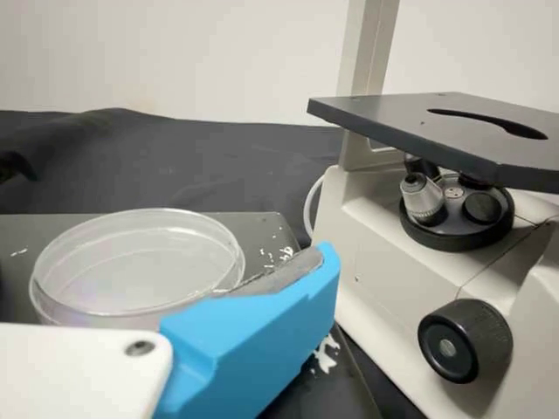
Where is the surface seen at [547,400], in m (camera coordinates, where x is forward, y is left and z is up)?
(0.201, -0.143, -0.100)

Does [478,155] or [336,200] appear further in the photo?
[336,200]

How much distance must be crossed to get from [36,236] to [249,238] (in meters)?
0.122

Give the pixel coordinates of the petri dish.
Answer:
(135, 266)

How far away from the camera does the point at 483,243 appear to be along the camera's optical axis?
10.61 inches

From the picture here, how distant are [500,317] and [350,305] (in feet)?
0.462

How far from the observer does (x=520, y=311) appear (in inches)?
8.29

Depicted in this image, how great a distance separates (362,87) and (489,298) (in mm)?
198

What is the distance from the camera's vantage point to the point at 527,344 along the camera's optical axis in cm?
20.7

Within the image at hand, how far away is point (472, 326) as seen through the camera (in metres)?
0.208

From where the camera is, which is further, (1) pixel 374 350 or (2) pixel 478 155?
(1) pixel 374 350

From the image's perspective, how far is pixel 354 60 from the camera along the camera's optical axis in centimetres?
31.9

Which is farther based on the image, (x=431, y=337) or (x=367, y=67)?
(x=367, y=67)

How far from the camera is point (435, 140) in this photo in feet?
0.701

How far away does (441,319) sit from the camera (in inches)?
8.61

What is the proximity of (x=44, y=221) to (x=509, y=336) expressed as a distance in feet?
0.916

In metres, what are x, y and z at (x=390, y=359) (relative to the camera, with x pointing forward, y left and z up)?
(0.292, -0.087, -0.114)

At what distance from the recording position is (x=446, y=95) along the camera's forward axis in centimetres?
35.7
